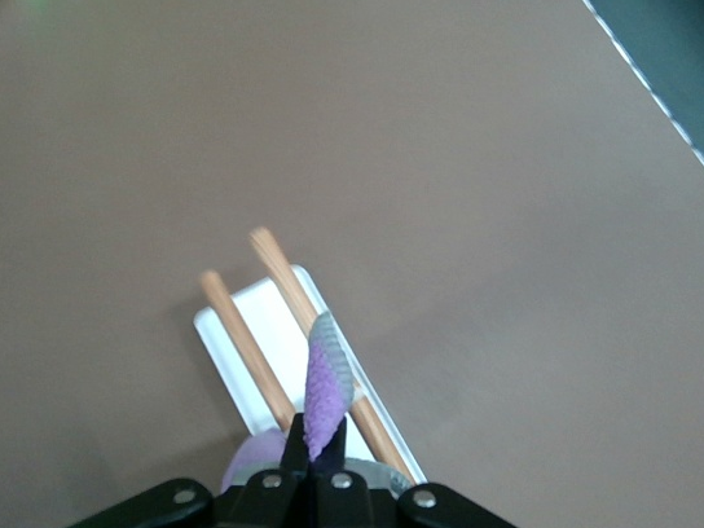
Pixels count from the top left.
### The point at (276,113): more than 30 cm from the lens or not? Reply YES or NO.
YES.

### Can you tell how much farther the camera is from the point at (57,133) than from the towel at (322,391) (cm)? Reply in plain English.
About 32.1 cm.

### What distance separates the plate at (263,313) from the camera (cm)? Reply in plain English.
The camera is 43.4 cm from the plate at (263,313).

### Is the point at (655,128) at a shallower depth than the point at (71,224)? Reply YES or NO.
NO.

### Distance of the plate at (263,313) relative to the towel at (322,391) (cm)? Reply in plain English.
Close to 30.2 cm.

